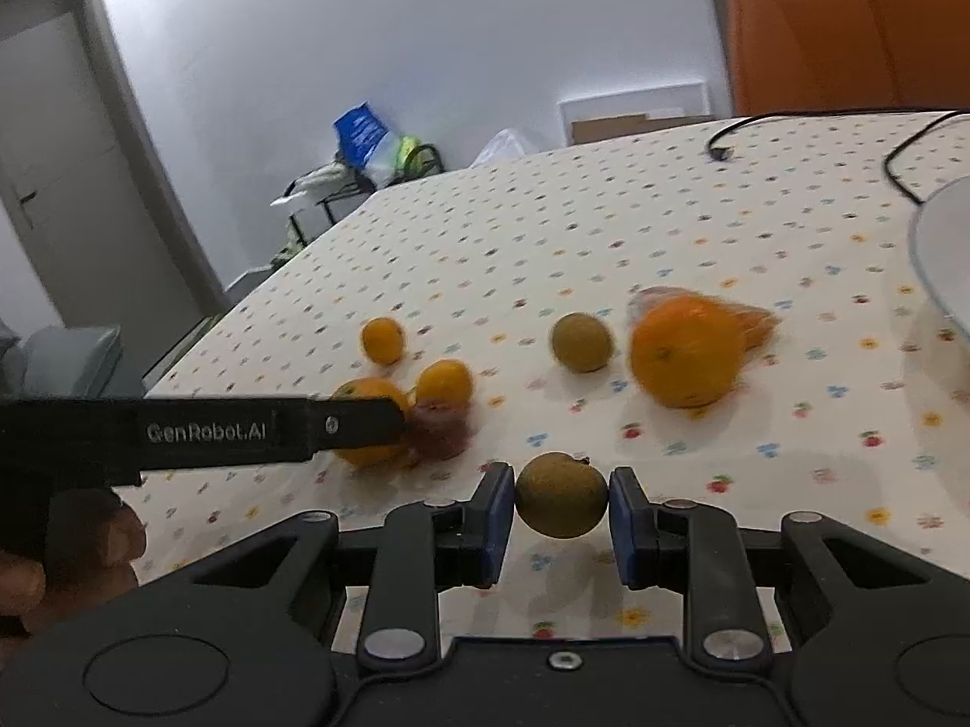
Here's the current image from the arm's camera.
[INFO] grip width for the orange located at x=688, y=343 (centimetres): 4.2
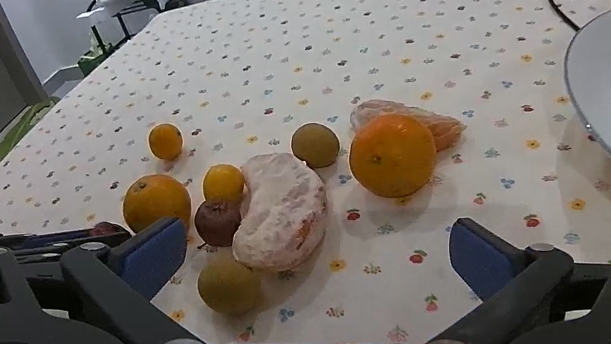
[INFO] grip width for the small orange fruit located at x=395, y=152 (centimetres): 4.2
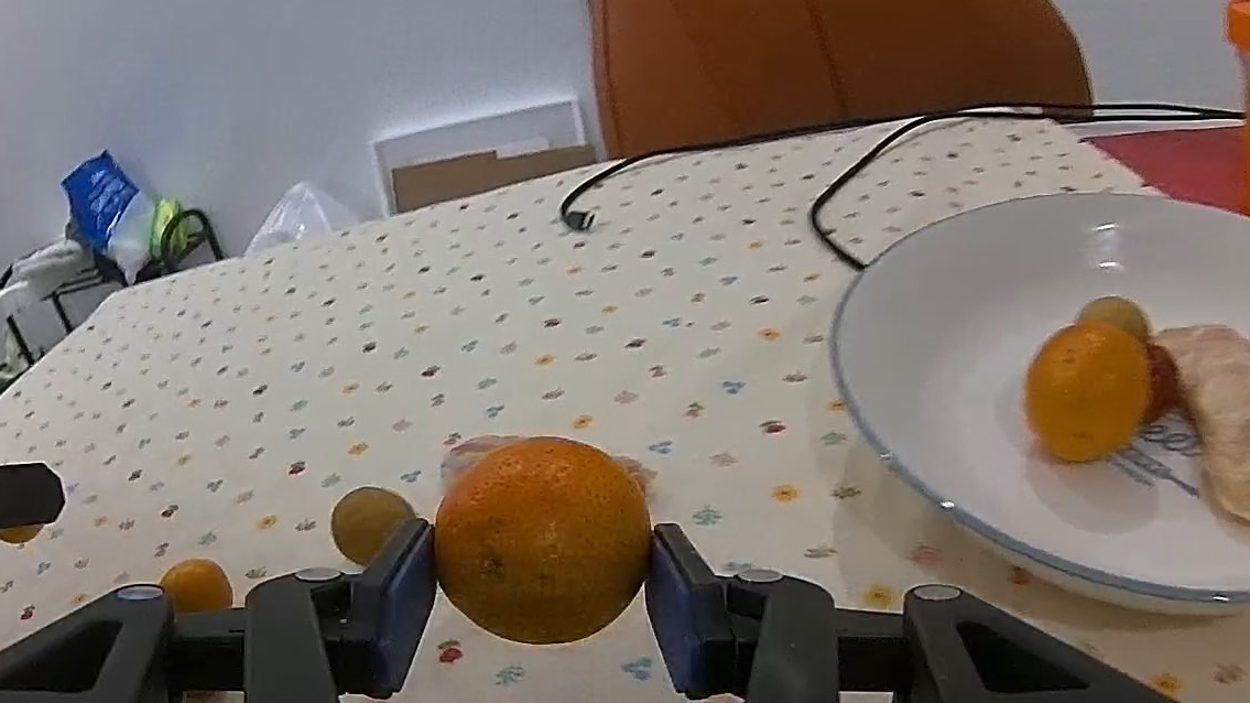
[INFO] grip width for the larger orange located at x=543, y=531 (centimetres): 3.4
